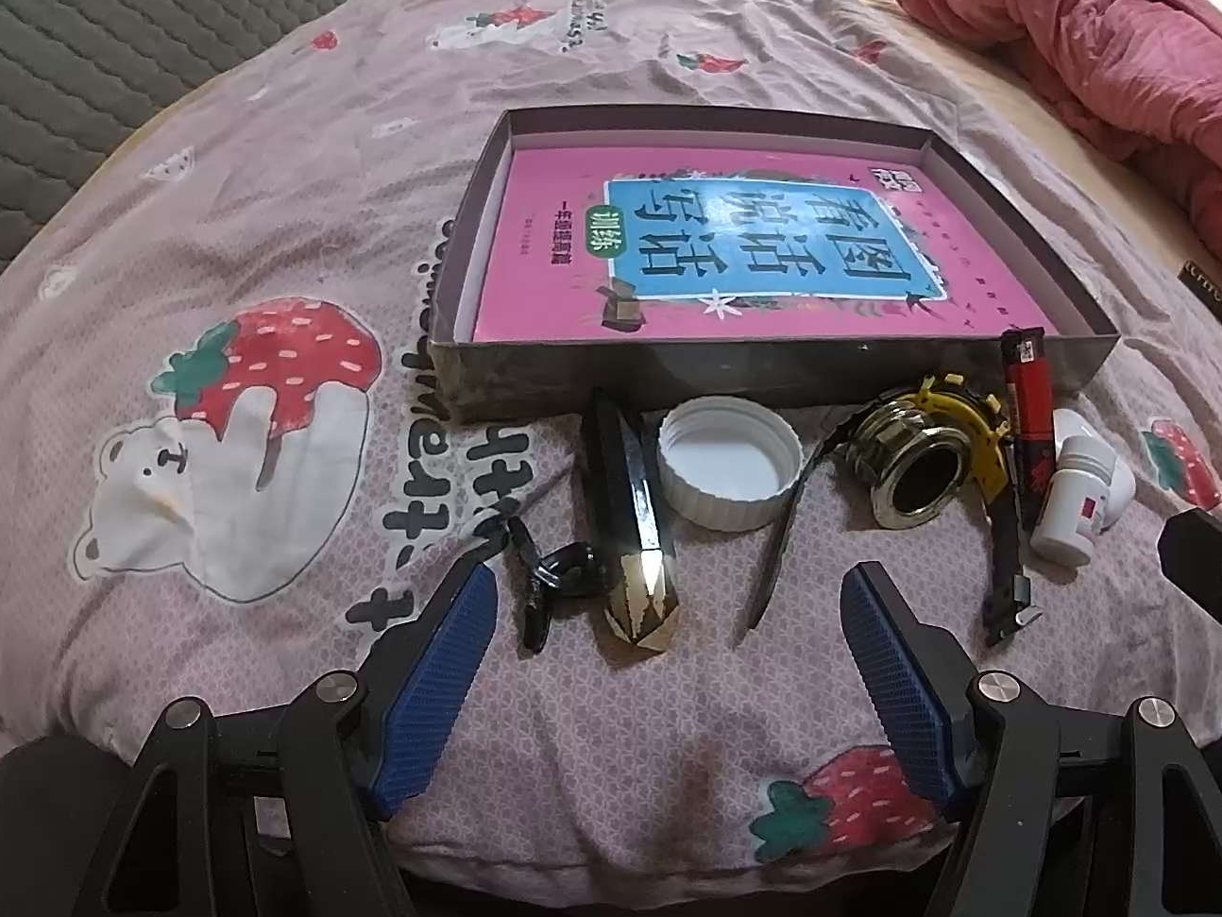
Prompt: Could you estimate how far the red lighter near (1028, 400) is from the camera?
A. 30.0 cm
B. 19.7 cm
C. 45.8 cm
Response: B. 19.7 cm

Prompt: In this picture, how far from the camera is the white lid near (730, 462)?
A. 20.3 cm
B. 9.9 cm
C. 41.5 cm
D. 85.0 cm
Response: A. 20.3 cm

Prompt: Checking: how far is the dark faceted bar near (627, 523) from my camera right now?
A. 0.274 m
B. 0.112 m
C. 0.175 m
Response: C. 0.175 m

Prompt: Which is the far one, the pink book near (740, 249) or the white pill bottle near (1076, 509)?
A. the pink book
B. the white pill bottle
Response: A. the pink book

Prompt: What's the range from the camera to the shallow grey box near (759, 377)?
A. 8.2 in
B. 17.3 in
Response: A. 8.2 in

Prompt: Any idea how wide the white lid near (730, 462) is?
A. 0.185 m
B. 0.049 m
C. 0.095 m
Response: B. 0.049 m

